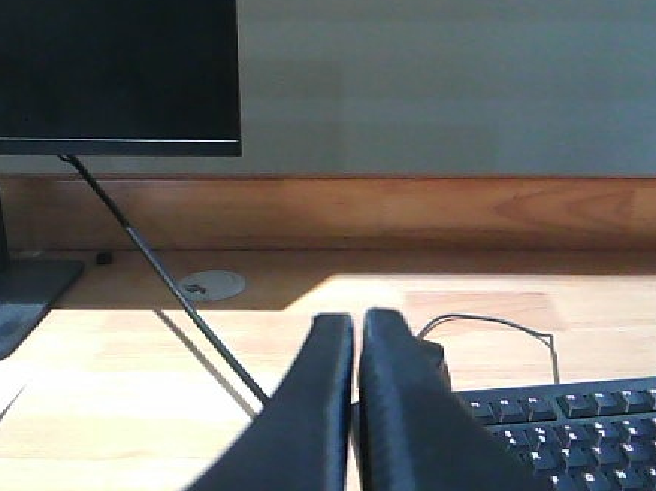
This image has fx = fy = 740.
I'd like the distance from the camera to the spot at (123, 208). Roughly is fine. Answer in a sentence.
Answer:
I'd say 770 millimetres.
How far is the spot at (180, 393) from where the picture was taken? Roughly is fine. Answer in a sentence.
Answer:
I'd estimate 553 millimetres.
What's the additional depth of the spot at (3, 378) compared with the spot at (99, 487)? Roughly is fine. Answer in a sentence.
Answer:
My estimate is 112 millimetres.
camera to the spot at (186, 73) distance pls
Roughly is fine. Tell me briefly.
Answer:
558 millimetres, roughly.
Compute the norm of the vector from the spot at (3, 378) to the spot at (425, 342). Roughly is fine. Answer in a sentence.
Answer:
It's about 316 millimetres.
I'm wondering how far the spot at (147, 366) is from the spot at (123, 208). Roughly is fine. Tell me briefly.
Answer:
roughly 236 millimetres
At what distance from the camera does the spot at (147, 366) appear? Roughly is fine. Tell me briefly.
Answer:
Close to 589 millimetres.
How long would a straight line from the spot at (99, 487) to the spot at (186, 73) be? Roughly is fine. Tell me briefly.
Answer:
Around 293 millimetres.
